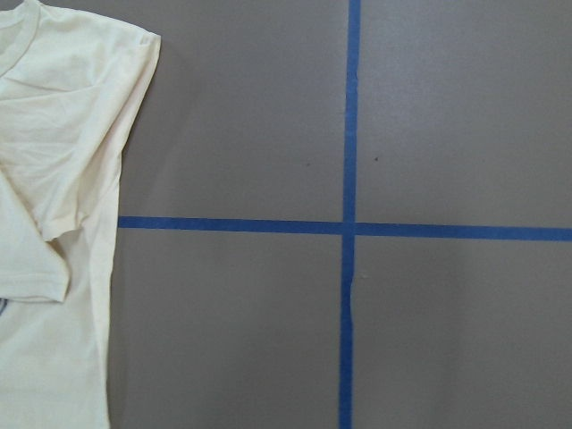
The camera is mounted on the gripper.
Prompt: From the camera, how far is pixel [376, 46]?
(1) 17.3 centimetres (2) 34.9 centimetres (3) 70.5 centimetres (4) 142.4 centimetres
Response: 2

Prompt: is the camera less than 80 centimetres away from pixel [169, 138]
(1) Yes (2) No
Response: 1

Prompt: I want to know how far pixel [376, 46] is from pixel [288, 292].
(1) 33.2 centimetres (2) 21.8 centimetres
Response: 2

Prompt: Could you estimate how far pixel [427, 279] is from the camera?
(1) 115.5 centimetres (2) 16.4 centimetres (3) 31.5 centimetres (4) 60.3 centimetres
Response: 3

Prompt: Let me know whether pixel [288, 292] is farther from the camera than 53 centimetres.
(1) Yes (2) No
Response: 2

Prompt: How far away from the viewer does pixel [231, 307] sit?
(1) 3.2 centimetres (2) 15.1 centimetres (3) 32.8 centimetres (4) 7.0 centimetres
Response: 3

